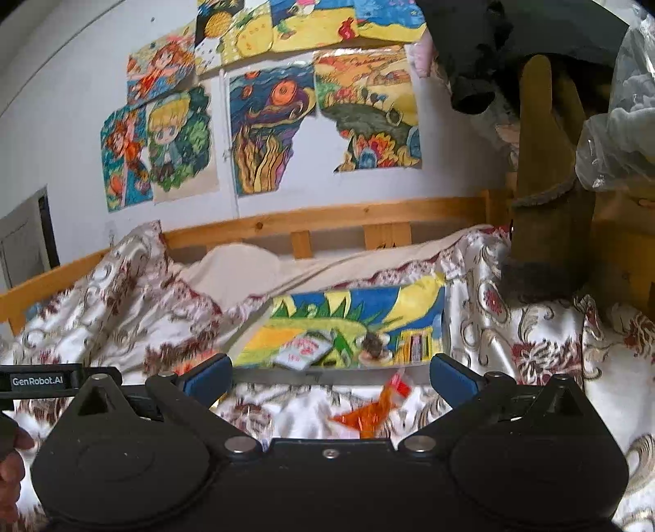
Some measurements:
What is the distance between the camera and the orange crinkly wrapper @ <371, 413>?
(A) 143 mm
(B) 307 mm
B
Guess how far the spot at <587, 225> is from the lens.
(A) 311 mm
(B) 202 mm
A
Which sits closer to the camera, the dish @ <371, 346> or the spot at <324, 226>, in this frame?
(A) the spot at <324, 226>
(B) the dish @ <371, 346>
B
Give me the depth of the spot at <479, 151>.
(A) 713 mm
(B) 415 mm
A
